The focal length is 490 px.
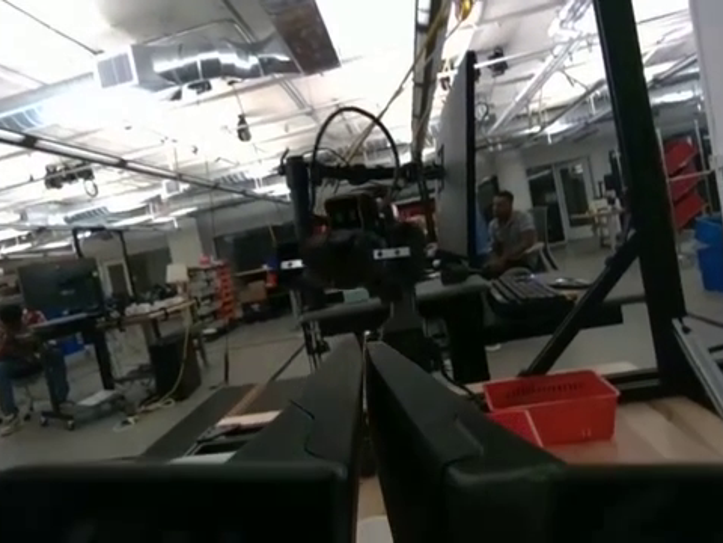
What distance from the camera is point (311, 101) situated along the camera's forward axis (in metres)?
5.088

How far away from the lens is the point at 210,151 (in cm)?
528.8

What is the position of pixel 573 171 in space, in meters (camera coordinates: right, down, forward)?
(2.120, -1.011, 5.116)

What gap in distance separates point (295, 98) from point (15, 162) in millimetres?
3086

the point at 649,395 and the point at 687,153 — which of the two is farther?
the point at 687,153

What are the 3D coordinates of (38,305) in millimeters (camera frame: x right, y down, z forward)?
(-2834, 297, 4017)

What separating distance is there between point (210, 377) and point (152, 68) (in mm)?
2816

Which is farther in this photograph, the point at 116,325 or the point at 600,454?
the point at 116,325

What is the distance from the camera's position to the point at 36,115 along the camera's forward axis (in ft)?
13.114

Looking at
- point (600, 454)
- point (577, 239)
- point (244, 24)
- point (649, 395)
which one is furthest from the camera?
point (577, 239)

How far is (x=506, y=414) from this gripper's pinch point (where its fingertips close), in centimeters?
60.6

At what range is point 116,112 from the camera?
4.330 metres

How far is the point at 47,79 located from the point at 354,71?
8.955 feet

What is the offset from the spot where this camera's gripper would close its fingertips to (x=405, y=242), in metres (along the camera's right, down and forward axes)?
(0.047, -0.052, 0.430)

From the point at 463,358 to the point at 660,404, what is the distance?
0.554 m

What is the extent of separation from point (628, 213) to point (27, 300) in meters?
4.614

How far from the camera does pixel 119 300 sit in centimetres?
499.6

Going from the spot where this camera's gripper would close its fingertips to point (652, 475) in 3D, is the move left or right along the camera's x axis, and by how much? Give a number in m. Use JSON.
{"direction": "right", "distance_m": 0.021}

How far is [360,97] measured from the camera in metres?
5.120

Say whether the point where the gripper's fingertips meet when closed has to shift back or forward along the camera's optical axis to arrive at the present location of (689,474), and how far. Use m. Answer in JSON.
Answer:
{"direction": "back", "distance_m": 0.073}

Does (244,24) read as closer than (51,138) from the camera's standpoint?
Yes

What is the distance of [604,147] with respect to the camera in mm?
5154

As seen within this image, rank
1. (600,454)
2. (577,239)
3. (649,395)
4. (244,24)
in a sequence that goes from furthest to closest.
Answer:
1. (577,239)
2. (244,24)
3. (649,395)
4. (600,454)

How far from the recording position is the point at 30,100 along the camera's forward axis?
3.848m

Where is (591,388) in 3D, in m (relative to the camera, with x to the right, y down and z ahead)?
(0.336, 0.172, 0.744)

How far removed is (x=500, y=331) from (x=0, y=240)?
5626 mm

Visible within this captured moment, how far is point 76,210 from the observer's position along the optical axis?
16.941 ft
